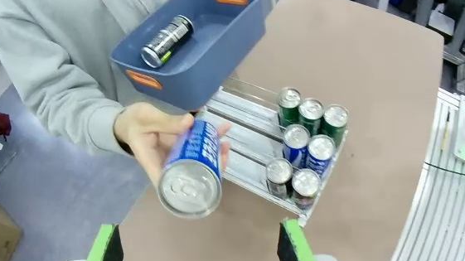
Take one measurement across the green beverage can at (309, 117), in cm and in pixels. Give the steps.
Real span ~ 4.4 cm
Edge pixels: (299, 117), (321, 117)
Span in the image = 321 - 299 = 22 px
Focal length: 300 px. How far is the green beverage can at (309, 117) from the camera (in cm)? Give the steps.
Depth = focal length * real span / span in the image = 300 * 4.4 / 22 = 60.0 cm
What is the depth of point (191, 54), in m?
0.59
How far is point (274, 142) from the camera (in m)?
0.71
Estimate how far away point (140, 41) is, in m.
0.57
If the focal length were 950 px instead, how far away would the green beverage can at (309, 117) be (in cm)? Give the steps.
Depth = focal length * real span / span in the image = 950 * 4.4 / 22 = 190.0 cm
